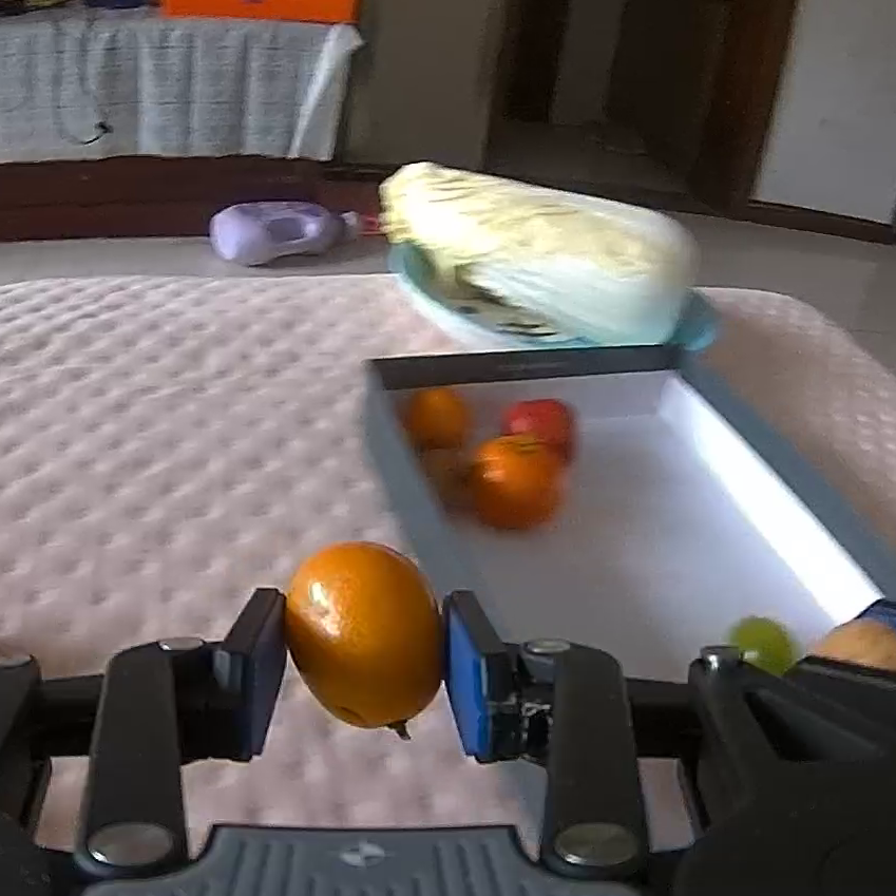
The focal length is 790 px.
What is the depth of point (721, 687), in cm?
8.8
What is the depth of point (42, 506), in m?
0.310
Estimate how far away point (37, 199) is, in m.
1.604
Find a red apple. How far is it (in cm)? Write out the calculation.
Pixel: (539, 418)
Edge pixels: (510, 406), (574, 436)
Apparent size = √((574 − 510)² + (436 − 406)²) = 71 px
Actual size ≈ 3.2 cm
Distance = focal length × actual size / apparent size = 790 × 3.2 / 71 = 35.6 cm
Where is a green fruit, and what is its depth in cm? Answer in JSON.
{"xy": [763, 632], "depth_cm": 24.7}
